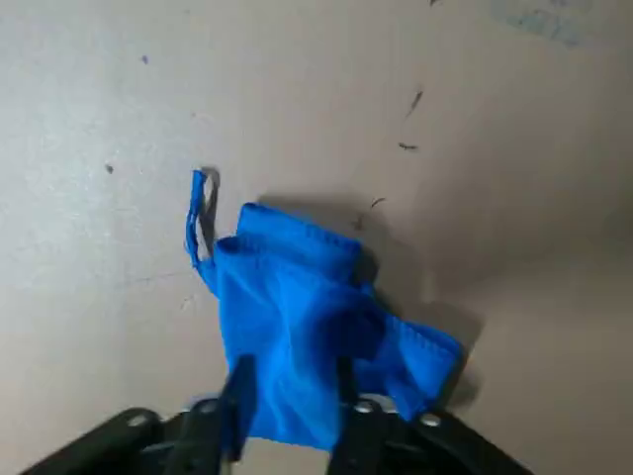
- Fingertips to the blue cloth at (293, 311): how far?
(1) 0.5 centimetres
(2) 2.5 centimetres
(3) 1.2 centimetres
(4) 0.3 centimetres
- (2)
